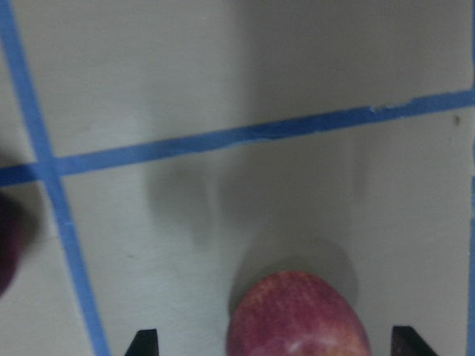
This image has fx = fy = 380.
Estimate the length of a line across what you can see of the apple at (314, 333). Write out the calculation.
Actual size ≈ 6.9 cm
Edge pixels: (227, 333), (365, 333)
Apparent size = 365 - 227 = 138 px
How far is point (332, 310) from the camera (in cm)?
18.5
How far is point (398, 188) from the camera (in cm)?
21.1
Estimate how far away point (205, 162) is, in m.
0.19
